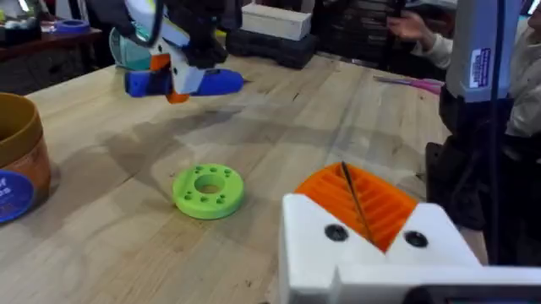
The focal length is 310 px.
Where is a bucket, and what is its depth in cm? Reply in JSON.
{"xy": [25, 167], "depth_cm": 31.9}
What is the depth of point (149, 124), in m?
0.522
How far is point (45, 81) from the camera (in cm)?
206.1
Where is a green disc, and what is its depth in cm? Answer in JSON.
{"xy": [209, 185], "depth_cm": 40.4}
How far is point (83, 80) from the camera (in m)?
0.627
